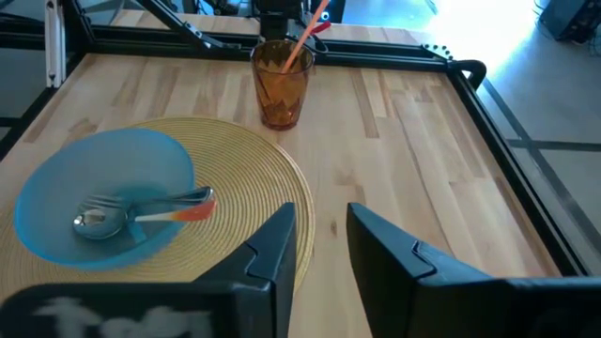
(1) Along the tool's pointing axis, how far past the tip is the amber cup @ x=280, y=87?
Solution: Around 13.2 inches.
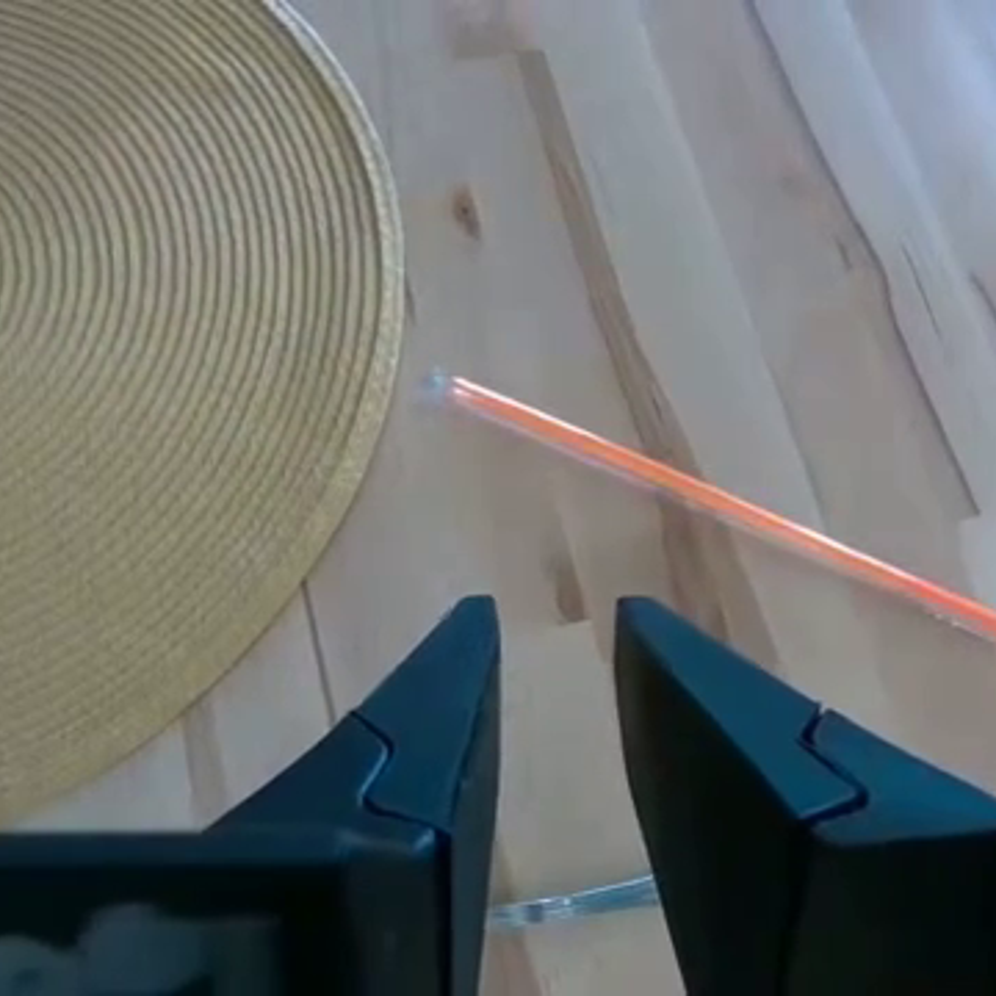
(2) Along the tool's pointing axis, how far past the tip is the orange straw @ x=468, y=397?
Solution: Around 8.1 inches.
